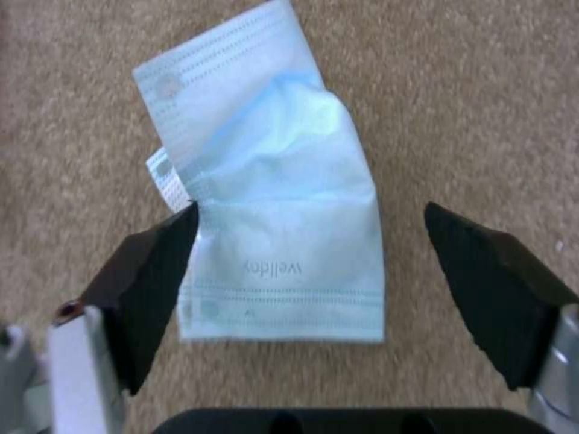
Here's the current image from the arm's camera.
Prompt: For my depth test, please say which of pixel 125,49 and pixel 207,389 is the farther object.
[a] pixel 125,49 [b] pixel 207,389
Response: a

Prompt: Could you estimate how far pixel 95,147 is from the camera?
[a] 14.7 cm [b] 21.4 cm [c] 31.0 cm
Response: a

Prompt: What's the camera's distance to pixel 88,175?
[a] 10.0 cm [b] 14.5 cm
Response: b

